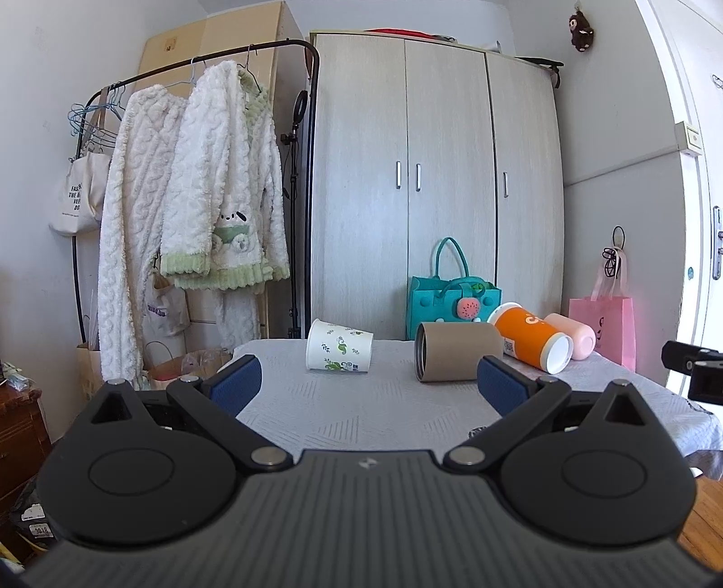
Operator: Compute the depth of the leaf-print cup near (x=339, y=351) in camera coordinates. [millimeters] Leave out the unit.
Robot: 418
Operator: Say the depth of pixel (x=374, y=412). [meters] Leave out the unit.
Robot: 0.328
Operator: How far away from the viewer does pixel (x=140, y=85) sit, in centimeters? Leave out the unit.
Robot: 105.9
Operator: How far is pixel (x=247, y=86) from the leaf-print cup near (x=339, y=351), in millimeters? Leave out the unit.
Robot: 875
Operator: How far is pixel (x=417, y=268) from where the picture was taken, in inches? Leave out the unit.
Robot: 46.9
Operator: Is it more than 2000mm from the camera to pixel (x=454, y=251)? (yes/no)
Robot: No.
